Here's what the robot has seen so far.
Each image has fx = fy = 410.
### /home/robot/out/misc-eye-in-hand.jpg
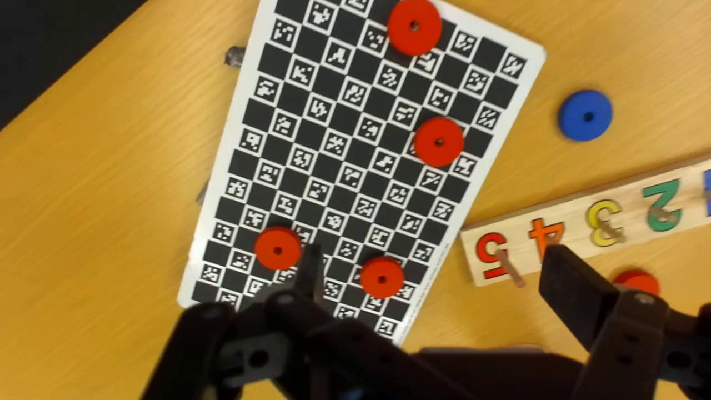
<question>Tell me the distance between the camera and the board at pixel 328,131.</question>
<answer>30.4 centimetres</answer>
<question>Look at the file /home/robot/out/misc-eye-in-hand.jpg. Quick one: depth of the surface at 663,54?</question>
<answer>29.6 centimetres</answer>
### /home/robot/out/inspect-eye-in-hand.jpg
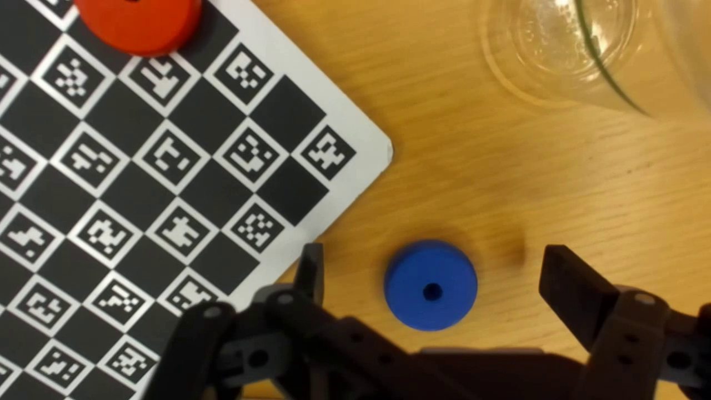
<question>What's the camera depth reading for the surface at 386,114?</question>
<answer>15.6 centimetres</answer>
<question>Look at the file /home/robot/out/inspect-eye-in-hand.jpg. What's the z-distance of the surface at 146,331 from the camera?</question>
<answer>16.6 centimetres</answer>
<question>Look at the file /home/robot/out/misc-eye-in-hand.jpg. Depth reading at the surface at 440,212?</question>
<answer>33.0 centimetres</answer>
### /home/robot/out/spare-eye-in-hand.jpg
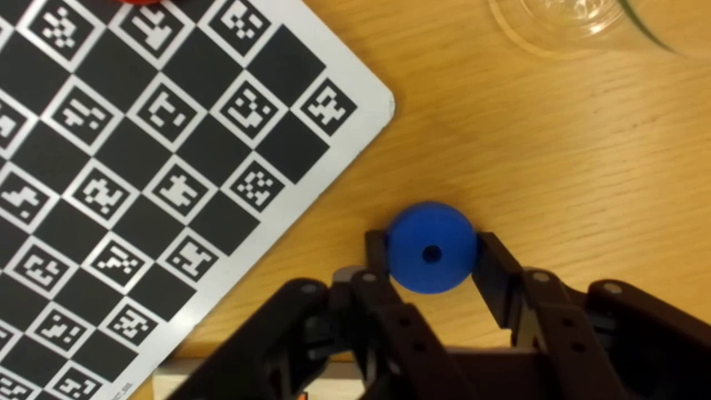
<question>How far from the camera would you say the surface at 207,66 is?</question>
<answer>13.9 centimetres</answer>
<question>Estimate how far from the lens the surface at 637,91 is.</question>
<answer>15.8 centimetres</answer>
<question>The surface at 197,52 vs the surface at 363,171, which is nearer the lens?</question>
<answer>the surface at 197,52</answer>
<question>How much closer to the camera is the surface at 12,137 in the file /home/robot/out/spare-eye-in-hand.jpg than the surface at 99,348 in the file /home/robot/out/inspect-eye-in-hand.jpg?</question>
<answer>2.5 centimetres</answer>
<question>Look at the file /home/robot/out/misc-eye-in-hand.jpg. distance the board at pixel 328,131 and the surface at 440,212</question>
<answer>11.1 centimetres</answer>
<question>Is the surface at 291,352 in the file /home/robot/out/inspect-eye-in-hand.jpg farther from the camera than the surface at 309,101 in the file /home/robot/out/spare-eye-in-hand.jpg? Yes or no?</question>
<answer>no</answer>
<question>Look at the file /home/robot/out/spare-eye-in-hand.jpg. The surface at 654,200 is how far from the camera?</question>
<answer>17.1 centimetres</answer>
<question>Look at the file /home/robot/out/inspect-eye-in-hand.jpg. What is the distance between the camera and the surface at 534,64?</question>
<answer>15.3 centimetres</answer>
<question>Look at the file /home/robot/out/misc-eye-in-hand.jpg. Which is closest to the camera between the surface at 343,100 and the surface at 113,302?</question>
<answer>the surface at 343,100</answer>
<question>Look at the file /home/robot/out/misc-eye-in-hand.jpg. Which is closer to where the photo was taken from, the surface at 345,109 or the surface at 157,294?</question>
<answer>the surface at 345,109</answer>
